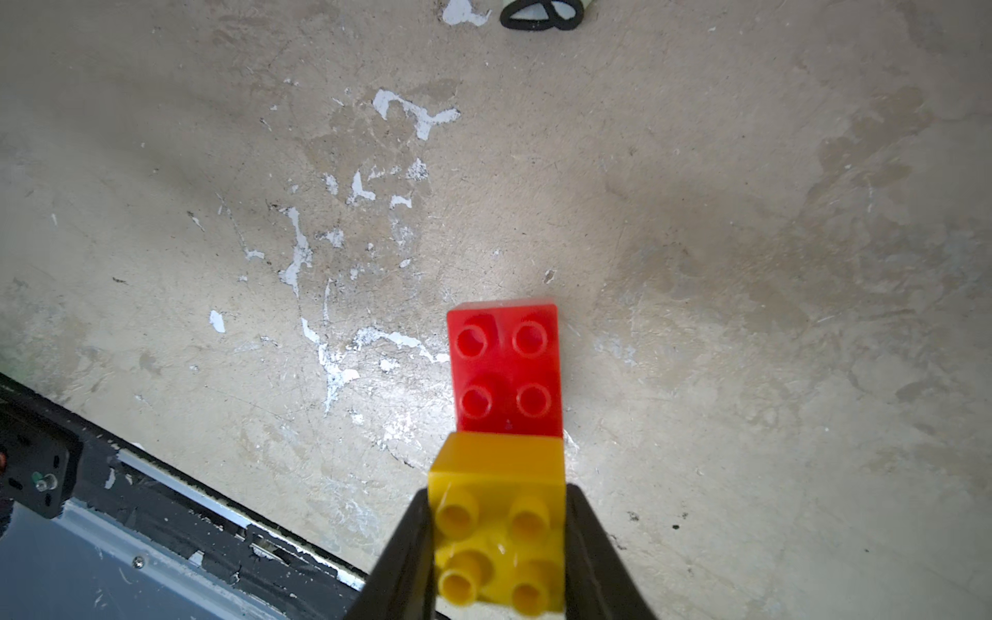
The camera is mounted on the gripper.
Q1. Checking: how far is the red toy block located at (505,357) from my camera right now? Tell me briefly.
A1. I'd estimate 10.0 cm.

